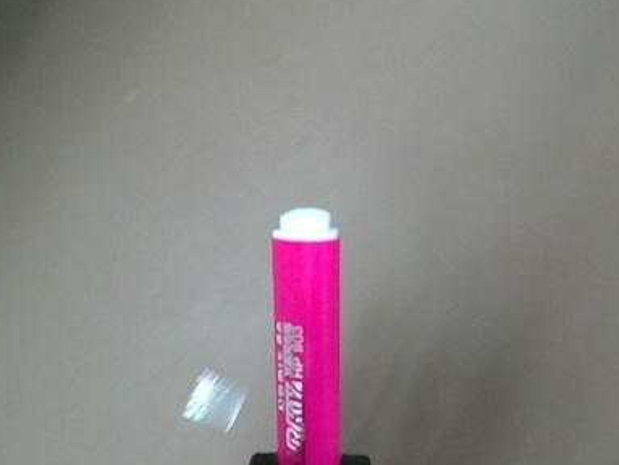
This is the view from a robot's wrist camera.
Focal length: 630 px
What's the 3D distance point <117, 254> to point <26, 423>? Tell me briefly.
Measured point to point, point <117, 254> and point <26, 423> are 11.1 cm apart.

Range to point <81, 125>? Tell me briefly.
The range from the camera to point <81, 125> is 39.4 cm.

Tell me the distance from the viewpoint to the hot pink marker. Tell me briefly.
From the viewpoint of this photo, the hot pink marker is 13.8 cm away.

